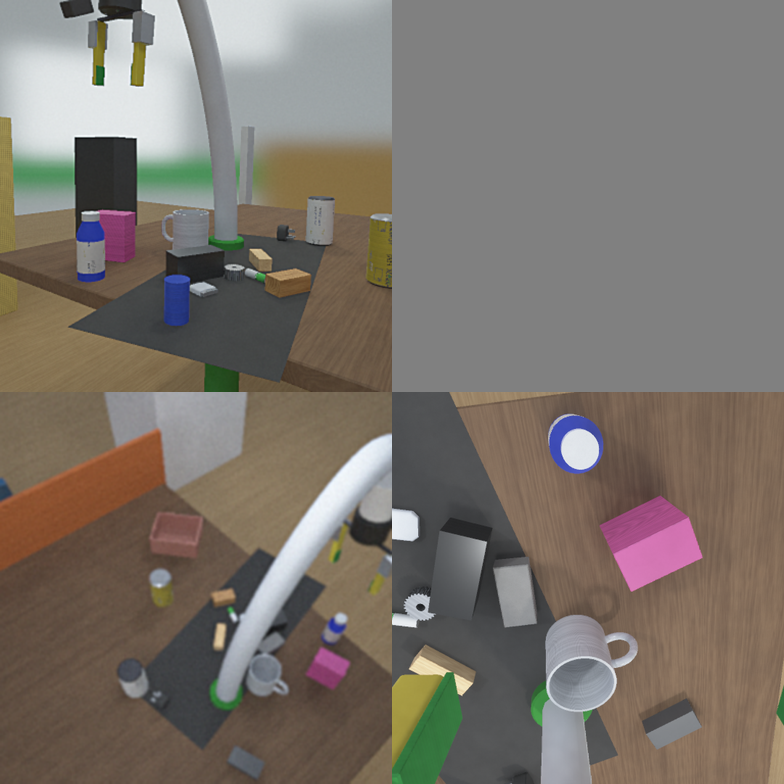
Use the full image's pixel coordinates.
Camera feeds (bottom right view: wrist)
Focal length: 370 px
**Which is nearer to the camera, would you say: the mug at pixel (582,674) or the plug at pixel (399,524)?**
Should be the plug.

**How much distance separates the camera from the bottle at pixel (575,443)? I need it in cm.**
I'd say 29 centimetres.

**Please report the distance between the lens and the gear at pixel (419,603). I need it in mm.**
It's 445 millimetres away.

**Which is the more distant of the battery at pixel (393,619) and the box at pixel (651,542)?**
It's the battery.

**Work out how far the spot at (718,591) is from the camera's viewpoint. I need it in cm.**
It's 51 centimetres away.

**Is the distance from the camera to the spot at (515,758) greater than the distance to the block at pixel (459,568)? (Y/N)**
Y.

